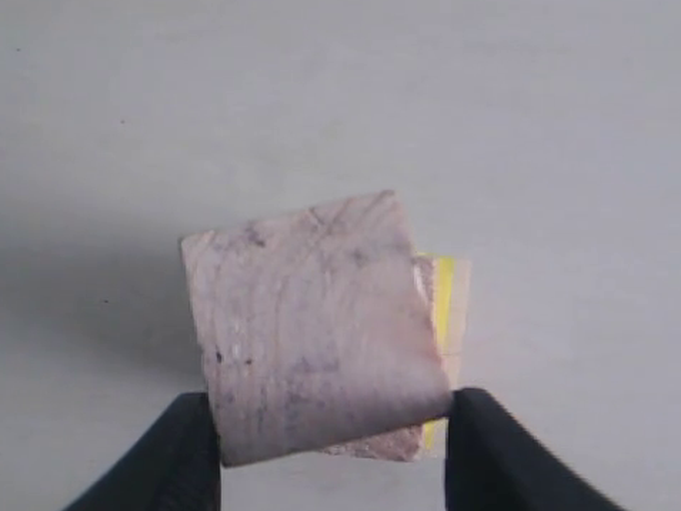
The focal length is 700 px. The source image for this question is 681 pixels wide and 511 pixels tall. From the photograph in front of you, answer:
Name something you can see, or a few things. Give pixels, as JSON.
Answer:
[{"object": "yellow cube", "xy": [443, 297]}]

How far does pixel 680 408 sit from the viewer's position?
0.34 meters

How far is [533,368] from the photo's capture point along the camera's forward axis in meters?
0.35

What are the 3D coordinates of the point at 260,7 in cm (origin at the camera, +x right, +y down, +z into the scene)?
(-4.4, -13.7, 38.7)

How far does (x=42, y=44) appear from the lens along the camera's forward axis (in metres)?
0.40

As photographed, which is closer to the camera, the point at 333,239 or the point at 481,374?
the point at 333,239

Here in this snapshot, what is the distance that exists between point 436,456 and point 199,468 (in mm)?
263

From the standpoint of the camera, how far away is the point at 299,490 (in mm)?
351

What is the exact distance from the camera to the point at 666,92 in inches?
14.21

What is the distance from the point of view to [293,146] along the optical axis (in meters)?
0.37

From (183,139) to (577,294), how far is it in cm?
22.0

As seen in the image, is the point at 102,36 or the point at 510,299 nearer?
the point at 510,299

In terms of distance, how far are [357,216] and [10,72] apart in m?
0.34

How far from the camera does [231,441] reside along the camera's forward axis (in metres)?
0.12

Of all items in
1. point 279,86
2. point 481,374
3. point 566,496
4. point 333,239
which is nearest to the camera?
point 566,496

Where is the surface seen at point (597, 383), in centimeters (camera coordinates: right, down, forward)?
(12.4, 6.2, 34.5)

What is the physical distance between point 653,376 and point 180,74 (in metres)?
0.29

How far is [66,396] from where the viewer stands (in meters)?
0.37
